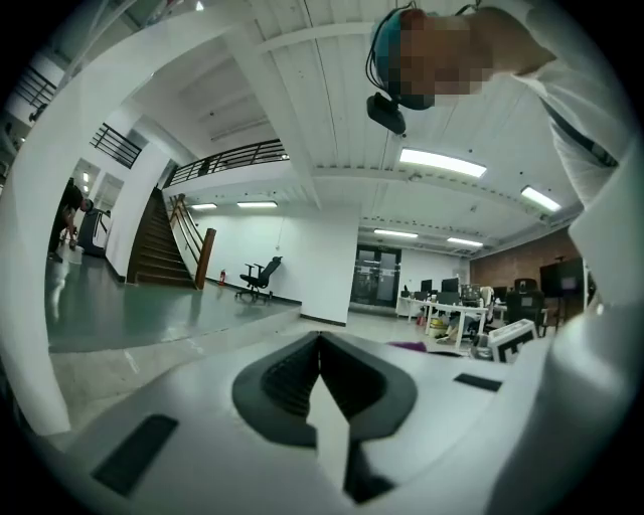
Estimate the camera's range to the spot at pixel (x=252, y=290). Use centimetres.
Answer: around 303.0 centimetres
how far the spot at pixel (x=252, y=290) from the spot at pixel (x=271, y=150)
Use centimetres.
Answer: around 316.4 centimetres
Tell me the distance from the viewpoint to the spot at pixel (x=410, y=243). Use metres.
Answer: around 4.922 metres
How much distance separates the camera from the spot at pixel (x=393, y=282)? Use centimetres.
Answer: around 513.4 centimetres
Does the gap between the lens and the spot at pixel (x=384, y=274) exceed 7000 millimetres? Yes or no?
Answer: no
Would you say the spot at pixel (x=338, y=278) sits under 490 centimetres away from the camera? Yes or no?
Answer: yes
